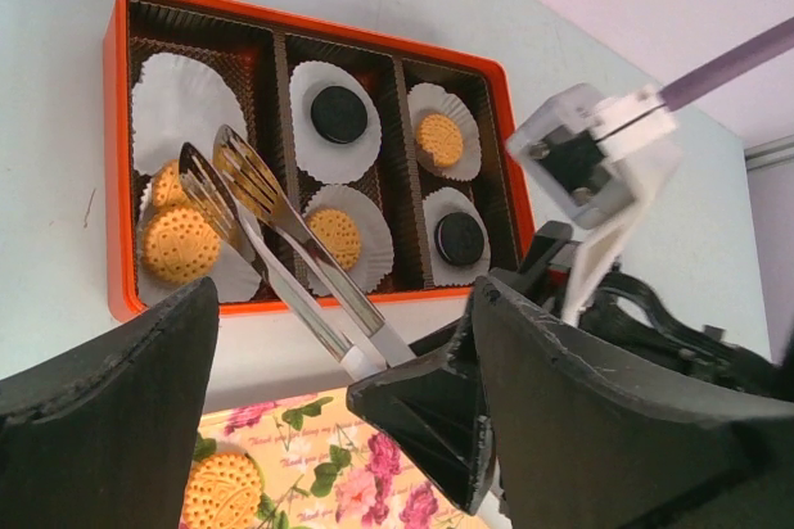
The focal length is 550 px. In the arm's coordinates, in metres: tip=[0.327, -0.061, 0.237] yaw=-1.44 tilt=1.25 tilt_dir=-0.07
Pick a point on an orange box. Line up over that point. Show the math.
Orange box: pixel (329, 34)
Where the gripper would land: (152, 351)
Offset right in the image ≈ 0.089 m
Offset up in the image ≈ 0.227 m
Image right, in the arm's axes = (cos(yaw), sin(yaw)) = (cos(-1.44), sin(-1.44)) = (0.130, -0.991)
Image up, in the arm's axes = (-sin(yaw), cos(yaw)) = (0.991, 0.130)
Move = offset right × image right + offset up × image up = 0.089 × (0.130, -0.991) + 0.227 × (0.991, 0.130) = (0.237, -0.059) m
Goal = tip + move = (0.327, -0.061) + (0.237, -0.059) = (0.564, -0.120) m
Distance to move = √(0.237² + (-0.059)²) = 0.244 m
Lined up before moving (within 0.02 m)? 0.244 ≥ 0.02, so no
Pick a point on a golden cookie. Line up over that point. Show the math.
Golden cookie: pixel (333, 226)
Where the gripper would land: (152, 351)
Offset right in the image ≈ 0.116 m
Offset up in the image ≈ 0.095 m
Image right, in the arm's axes = (cos(yaw), sin(yaw)) = (cos(-1.44), sin(-1.44)) = (0.130, -0.991)
Image up, in the arm's axes = (-sin(yaw), cos(yaw)) = (0.991, 0.130)
Move = offset right × image right + offset up × image up = 0.116 × (0.130, -0.991) + 0.095 × (0.991, 0.130) = (0.109, -0.103) m
Goal = tip + move = (0.327, -0.061) + (0.109, -0.103) = (0.436, -0.164) m
Distance to move = √(0.109² + (-0.103)²) = 0.150 m
Lined up before moving (within 0.02 m)? 0.150 ≥ 0.02, so no
